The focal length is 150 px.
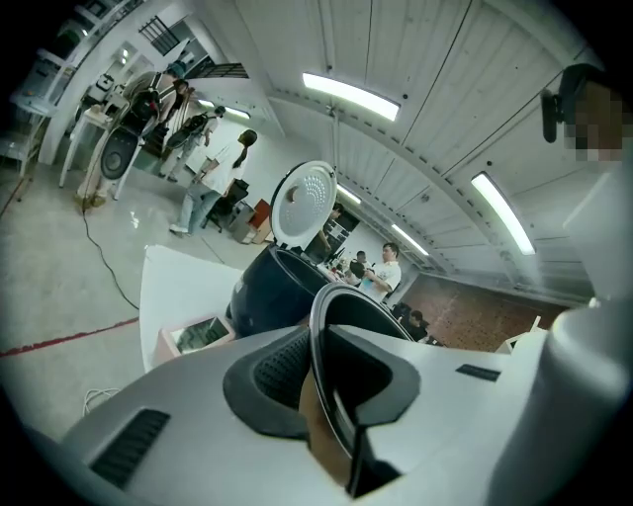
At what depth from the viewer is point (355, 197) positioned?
3.514 metres

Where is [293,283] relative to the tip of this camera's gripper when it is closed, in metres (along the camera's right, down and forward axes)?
(-0.051, 0.000, 0.144)

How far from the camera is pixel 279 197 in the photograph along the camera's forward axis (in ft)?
1.058

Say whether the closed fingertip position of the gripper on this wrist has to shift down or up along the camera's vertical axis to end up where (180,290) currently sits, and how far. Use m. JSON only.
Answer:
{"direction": "down", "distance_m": 0.038}

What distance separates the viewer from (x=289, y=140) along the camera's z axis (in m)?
3.198

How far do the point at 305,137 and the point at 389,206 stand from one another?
274.1 cm

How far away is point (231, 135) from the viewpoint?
127.15 inches

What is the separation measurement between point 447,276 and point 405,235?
1.935 m

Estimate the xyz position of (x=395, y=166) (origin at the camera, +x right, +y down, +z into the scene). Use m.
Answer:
(1.348, -1.503, 2.228)

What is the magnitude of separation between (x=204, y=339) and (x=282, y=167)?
3764 millimetres

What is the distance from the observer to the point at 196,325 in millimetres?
203

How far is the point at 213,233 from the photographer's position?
2.270m

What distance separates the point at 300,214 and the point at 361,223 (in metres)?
4.704

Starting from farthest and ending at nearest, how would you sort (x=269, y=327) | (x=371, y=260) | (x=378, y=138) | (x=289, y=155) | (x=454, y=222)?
(x=371, y=260) > (x=289, y=155) > (x=454, y=222) > (x=378, y=138) > (x=269, y=327)

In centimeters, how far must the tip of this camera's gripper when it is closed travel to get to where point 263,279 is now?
19.4

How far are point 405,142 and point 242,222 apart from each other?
3147 millimetres

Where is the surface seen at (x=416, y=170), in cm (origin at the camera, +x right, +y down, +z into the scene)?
(139.9, -116.1, 172.8)

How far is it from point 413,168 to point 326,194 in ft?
6.845

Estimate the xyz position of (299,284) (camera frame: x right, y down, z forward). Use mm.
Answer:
(-32, 55, 254)

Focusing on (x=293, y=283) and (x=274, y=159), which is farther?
(x=274, y=159)

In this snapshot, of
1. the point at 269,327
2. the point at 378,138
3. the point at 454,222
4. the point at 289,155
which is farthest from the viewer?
the point at 289,155

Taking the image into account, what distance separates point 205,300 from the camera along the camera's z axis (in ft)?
1.039

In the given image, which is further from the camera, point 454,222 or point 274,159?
point 274,159

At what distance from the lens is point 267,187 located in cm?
323.2

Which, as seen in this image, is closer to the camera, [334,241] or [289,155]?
[289,155]

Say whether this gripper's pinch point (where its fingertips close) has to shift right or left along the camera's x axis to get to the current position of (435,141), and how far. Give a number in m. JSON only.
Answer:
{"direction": "right", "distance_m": 1.432}

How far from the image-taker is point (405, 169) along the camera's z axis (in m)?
2.120
